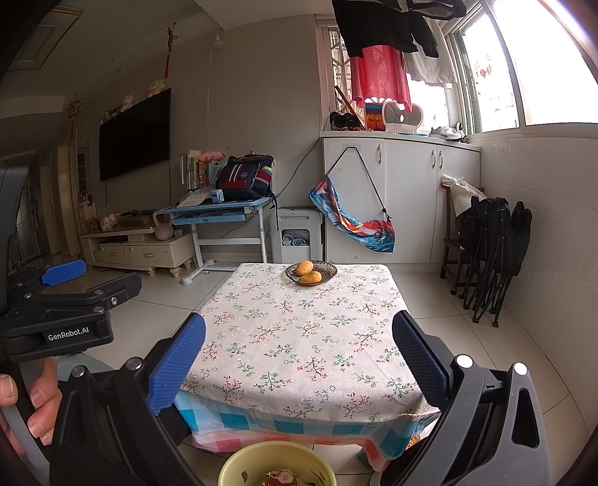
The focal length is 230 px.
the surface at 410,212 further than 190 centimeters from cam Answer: No
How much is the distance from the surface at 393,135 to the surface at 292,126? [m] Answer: It comes to 0.751 meters.
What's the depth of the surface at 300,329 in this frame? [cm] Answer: About 45.5 centimeters.
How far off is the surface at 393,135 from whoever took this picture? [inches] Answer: About 50.8 inches.
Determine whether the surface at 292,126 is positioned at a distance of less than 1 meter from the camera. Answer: No
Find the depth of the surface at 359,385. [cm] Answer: Maybe 29.7 centimeters.
